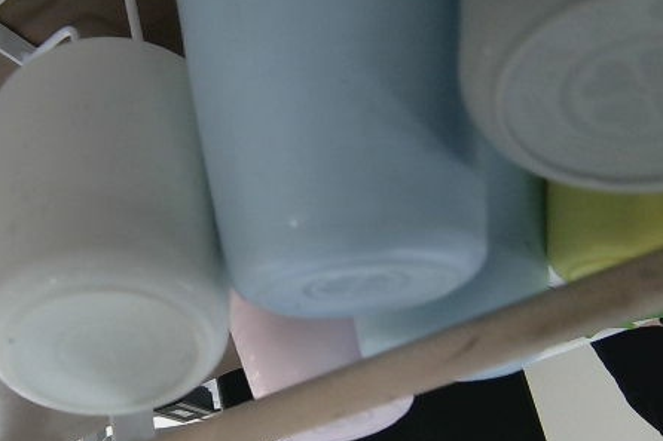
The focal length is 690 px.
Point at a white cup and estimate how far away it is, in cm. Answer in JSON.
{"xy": [103, 254], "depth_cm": 14.1}
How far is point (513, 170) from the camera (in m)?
0.205
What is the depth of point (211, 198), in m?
0.156
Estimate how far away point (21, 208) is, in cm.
15.1
